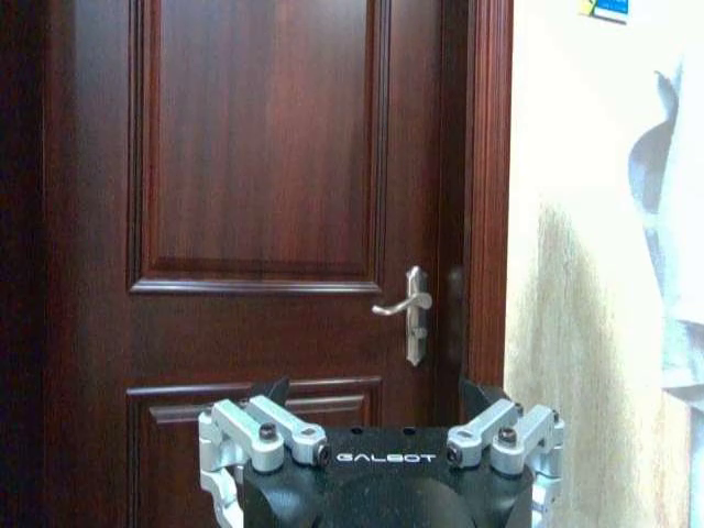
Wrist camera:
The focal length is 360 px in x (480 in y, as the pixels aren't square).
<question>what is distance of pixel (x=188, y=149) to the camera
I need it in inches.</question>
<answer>24.3</answer>
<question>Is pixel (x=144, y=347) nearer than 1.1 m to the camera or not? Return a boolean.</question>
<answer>true</answer>
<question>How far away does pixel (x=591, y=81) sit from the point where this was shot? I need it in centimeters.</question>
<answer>69.8</answer>
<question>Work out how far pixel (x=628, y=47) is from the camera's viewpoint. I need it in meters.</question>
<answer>0.717</answer>
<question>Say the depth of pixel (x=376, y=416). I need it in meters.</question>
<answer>0.698</answer>
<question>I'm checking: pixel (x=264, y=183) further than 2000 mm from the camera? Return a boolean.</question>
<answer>false</answer>
